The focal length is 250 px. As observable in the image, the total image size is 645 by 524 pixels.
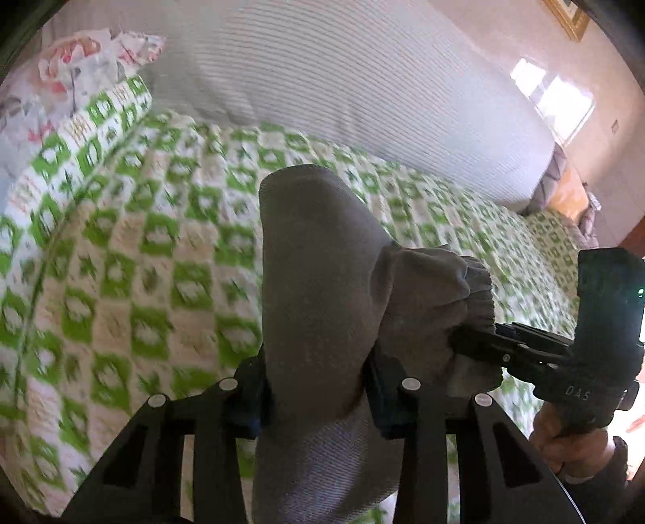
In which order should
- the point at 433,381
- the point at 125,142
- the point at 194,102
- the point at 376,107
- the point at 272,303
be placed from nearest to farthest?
1. the point at 272,303
2. the point at 433,381
3. the point at 125,142
4. the point at 194,102
5. the point at 376,107

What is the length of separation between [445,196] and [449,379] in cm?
39.9

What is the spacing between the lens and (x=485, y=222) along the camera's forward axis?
43.7cm

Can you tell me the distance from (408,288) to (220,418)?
0.369 feet

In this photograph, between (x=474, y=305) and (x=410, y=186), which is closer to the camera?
(x=474, y=305)

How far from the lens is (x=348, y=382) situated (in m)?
0.09

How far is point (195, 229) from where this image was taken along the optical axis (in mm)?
217

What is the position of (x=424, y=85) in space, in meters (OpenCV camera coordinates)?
(0.199, -0.356, 0.344)

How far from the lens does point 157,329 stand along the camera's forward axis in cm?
16.6

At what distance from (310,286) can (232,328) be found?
0.12 metres

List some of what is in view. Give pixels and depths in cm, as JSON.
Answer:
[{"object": "green-checked bed", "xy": [132, 257], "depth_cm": 18.1}, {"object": "folded grey pants", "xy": [318, 282], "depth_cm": 9.6}]

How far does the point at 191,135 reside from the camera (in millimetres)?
257

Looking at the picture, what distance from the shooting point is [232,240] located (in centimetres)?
22.6

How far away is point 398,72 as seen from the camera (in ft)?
1.05

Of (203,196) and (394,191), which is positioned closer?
(203,196)

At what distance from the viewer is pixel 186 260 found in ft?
0.66

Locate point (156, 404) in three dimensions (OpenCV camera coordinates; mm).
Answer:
(-55, 45, 62)

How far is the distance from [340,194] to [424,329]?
8.7cm
